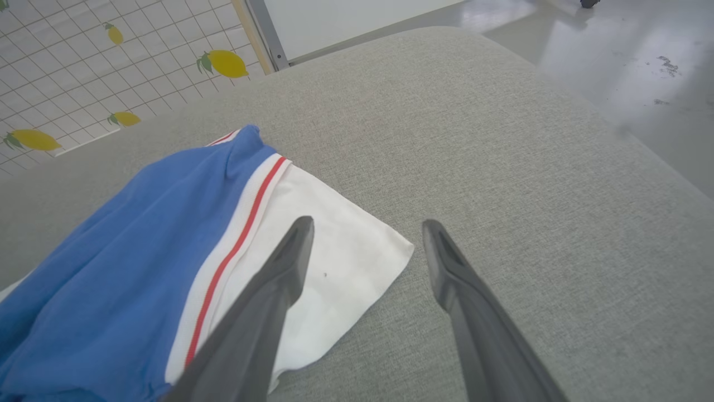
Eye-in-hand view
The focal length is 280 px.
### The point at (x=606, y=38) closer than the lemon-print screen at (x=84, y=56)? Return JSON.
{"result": false}

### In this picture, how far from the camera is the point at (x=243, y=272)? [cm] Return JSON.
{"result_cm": 16.8}

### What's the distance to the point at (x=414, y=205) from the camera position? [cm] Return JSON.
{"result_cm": 19.3}

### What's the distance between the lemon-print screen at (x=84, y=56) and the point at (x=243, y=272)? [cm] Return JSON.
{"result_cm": 84.3}

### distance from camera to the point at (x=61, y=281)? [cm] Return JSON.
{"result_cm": 15.0}

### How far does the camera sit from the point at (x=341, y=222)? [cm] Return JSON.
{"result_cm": 18.8}

